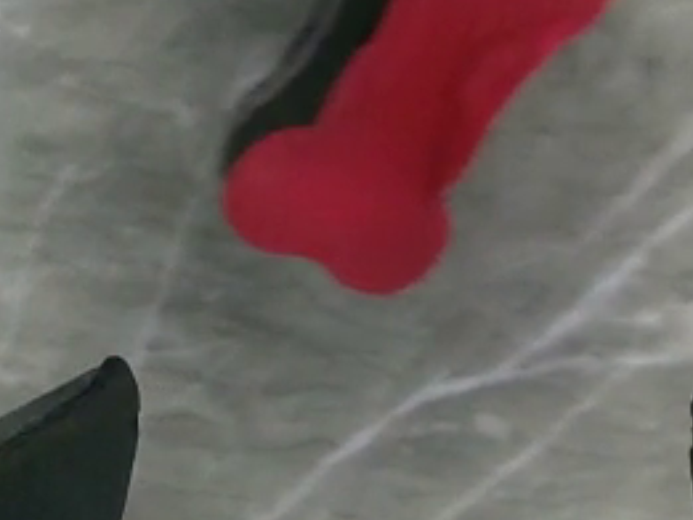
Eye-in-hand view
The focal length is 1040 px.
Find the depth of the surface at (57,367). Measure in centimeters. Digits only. 19.8
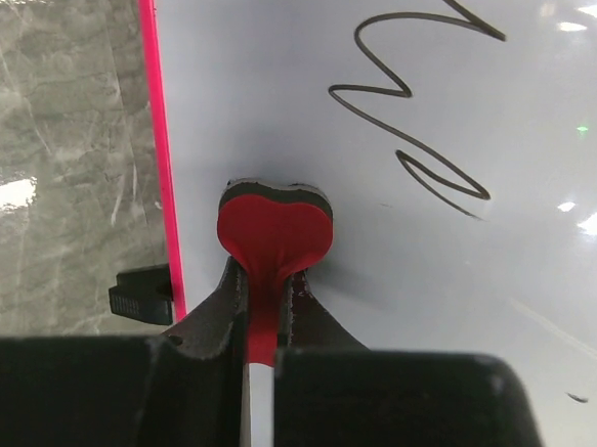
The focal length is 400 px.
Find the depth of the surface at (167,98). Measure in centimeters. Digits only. 14.7
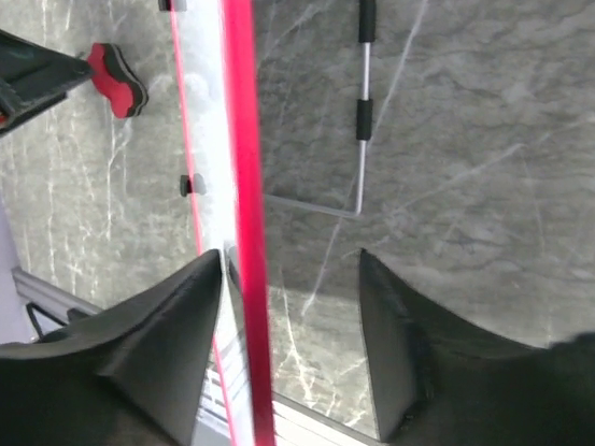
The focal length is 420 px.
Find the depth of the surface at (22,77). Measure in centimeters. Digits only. 32.6
